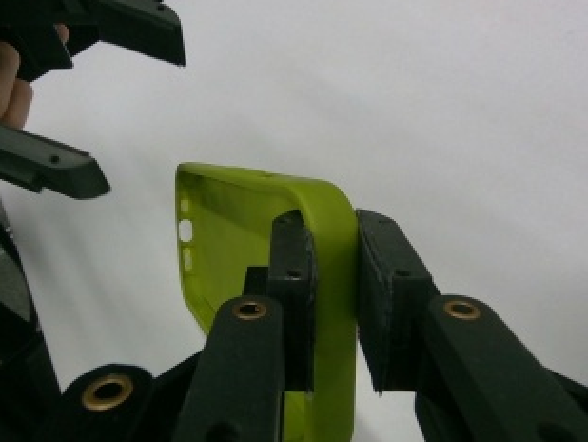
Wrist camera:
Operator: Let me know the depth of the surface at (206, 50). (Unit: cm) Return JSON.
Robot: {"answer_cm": 42.3}
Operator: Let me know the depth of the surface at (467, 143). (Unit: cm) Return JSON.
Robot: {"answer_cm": 28.0}
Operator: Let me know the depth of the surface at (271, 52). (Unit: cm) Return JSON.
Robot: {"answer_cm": 39.2}
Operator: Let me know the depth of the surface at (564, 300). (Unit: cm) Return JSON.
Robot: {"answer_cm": 21.3}
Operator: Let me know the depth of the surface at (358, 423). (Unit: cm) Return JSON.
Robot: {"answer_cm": 20.6}
